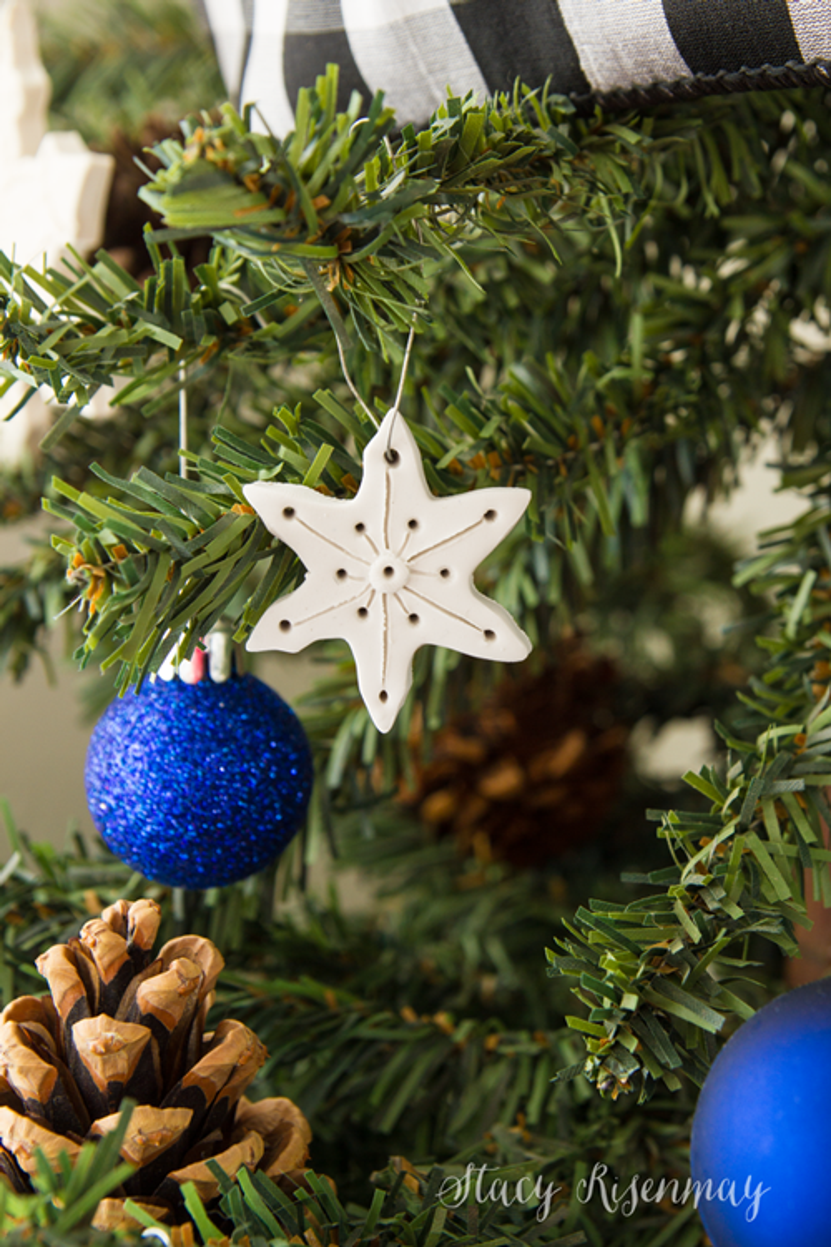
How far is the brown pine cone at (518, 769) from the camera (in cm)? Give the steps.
Opposite edges: (426, 823), (615, 671)
Physical size ≈ 13.3 cm
Apparent size = √((615 - 426)² + (823 - 671)²) = 243 px
Focal length ≈ 950 px
Distance from the camera = focal length · physical size / apparent size = 950 · 13.3 / 243 = 52.0 cm
